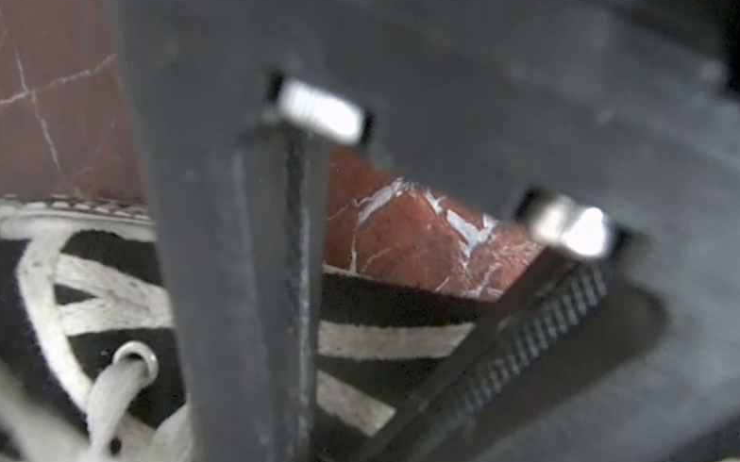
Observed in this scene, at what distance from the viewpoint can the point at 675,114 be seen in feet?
0.148

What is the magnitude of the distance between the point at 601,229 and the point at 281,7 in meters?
0.029

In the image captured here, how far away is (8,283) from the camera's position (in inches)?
4.81

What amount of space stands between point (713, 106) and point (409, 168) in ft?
0.072

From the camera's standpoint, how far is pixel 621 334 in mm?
58

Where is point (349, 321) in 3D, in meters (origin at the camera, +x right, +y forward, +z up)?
(-0.004, 0.110, -0.015)

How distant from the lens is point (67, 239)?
12.4 centimetres

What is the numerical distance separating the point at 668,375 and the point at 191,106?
0.045 meters

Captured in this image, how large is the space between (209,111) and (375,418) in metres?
0.067

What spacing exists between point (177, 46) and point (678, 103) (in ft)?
0.120

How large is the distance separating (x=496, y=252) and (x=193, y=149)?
0.365 feet

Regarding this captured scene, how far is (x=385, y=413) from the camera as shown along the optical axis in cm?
10.5

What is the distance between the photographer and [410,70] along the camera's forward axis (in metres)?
0.048

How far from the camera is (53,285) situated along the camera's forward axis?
118 mm

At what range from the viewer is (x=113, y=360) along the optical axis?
11.8cm

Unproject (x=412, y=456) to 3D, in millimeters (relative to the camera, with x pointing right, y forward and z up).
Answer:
(5, 75, -25)

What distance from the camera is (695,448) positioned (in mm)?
91

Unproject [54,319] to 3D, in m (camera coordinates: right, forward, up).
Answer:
(-0.059, 0.117, -0.016)
